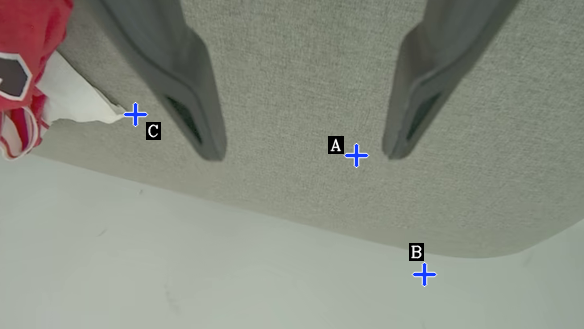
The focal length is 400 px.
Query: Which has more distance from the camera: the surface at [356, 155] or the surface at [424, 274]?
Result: The surface at [424, 274].
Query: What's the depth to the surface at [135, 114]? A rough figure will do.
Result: 321 mm.
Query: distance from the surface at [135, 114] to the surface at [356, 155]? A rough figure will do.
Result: 173 mm.
